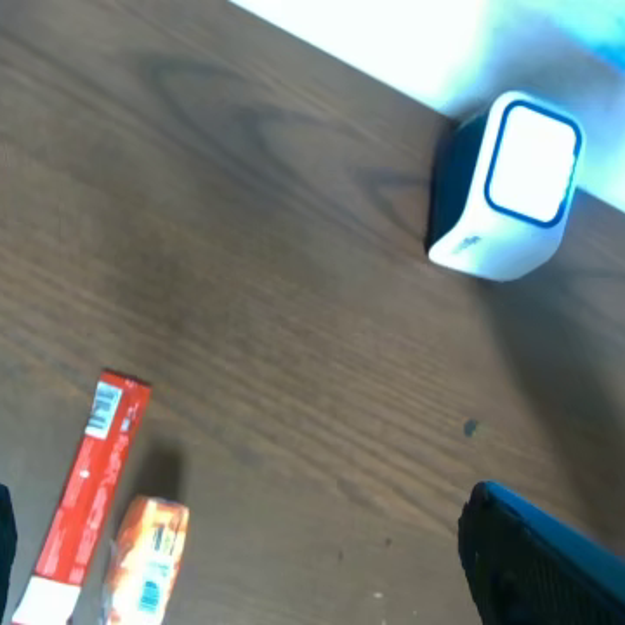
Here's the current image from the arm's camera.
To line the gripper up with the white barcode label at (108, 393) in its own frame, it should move 7.6 centimeters left and 12.9 centimeters down.
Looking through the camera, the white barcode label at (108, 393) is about 35.4 centimeters away.
